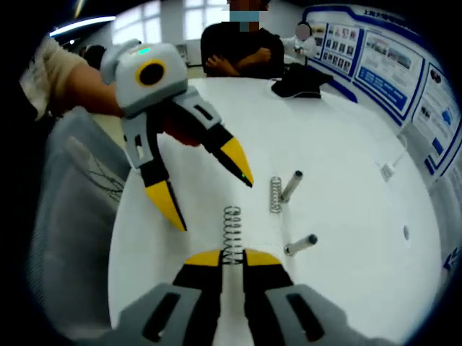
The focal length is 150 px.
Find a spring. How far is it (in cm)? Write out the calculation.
Position in the image: (275, 183)
Endpoints: (275, 176), (275, 213)
Apparent span = 213 - 176 = 37 px
Physical span ~ 5.3 cm
Distance from the camera = focal length * physical span / apparent span = 150 * 5.3 / 37 = 21.5 cm
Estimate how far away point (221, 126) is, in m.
0.143
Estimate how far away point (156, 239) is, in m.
0.164
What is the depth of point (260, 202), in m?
0.205
